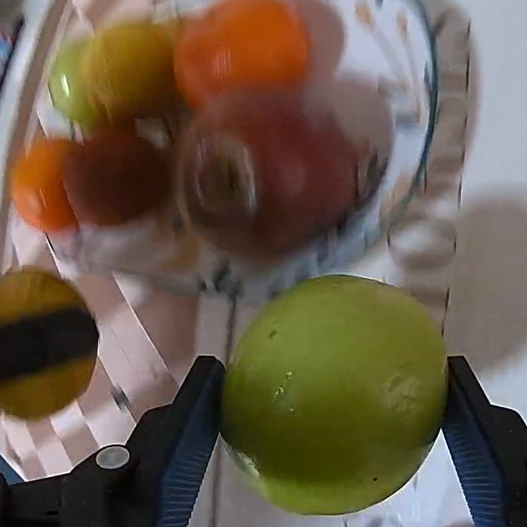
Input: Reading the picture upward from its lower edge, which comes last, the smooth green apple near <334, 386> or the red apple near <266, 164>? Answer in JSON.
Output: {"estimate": "the red apple"}
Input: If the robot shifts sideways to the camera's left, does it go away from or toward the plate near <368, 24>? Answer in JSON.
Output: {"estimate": "away from"}
